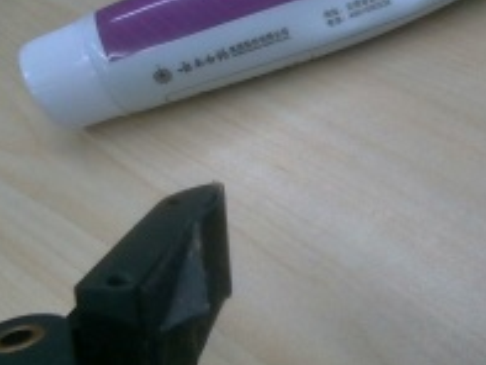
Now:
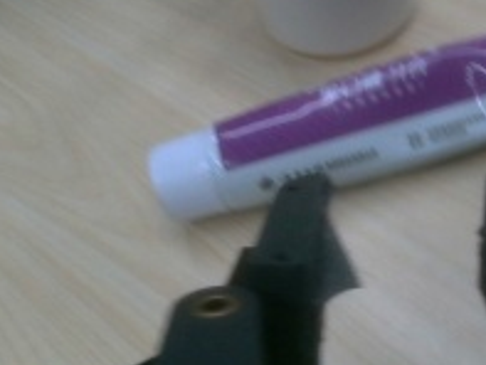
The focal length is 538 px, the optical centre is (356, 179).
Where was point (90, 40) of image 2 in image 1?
out of view
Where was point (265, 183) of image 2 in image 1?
[161, 75]
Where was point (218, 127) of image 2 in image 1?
[100, 14]
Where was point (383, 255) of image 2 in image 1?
[303, 149]
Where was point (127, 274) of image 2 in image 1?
[16, 194]
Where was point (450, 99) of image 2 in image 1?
out of view
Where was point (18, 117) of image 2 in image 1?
out of view
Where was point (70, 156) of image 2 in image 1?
out of view
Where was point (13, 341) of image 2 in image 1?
out of view
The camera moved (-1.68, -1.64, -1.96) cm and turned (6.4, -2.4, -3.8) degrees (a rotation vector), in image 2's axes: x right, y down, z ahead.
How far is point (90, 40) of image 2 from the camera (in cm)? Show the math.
Same point in image 1: out of view, so can't triangulate
Depth ~ 26.0 cm
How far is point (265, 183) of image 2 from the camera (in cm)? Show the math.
Same point in image 1: (161, 75)
Lens distortion: small
With the camera's turn undone = (161, 75) rotated by (-6.4, 2.4, 3.8) degrees = (194, 126)
Disparity in x = 194 - 265 = -71 px
Pixels from centre = 194 - 356 = -162 px
Depth = (focal length * move right - pixels from centre * move ahead) / disparity = (538 * (-1.68) - (-162) * (-1.96)) / (-71) = (-903.84 - 317.52) / (-71) = -1221.36 / (-71) = 17.2 cm
